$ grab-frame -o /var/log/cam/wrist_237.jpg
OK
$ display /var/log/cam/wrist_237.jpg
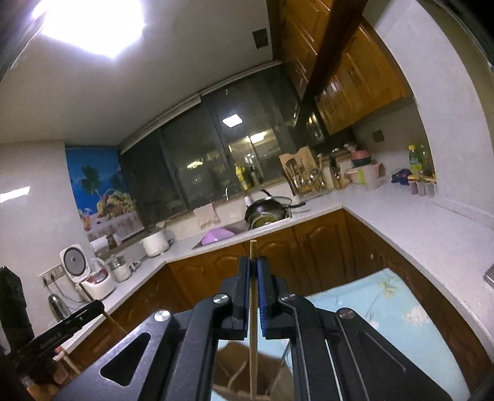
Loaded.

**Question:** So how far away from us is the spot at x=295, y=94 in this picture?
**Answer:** I'd say 1.63 meters.

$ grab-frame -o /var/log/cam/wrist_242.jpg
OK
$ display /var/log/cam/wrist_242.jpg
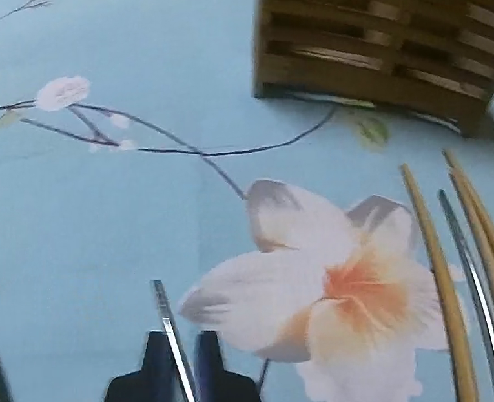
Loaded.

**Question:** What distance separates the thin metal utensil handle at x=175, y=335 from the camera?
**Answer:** That's 0.12 meters.

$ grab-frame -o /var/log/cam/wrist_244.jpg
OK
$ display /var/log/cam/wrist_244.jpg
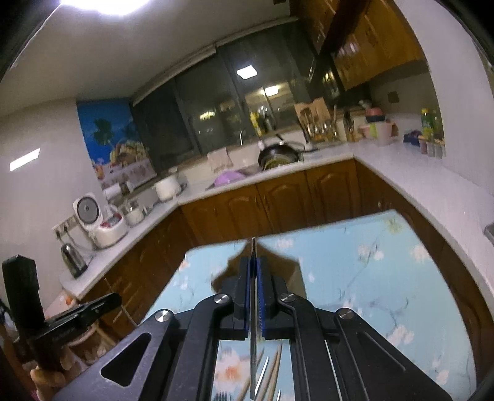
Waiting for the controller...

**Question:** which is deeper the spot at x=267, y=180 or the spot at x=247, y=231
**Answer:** The spot at x=247, y=231 is the more distant one.

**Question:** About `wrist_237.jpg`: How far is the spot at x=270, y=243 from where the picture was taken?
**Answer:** Around 1.25 meters.

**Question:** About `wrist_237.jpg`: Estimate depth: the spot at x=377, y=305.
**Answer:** 0.36 meters from the camera.

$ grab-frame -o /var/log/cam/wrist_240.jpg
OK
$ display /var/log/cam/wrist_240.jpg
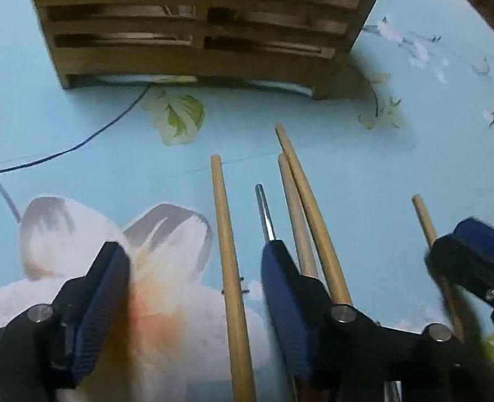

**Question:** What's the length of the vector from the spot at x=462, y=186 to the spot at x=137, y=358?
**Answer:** It comes to 0.19 meters.

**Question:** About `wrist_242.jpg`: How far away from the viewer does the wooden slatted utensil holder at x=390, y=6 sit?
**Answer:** The camera is 0.16 meters from the wooden slatted utensil holder at x=390, y=6.

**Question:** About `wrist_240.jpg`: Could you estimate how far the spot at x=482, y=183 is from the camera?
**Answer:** That's 0.18 meters.

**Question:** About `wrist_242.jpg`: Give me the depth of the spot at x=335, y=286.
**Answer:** Maybe 0.14 meters.

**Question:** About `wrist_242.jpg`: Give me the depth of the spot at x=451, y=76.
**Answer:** That's 0.19 meters.

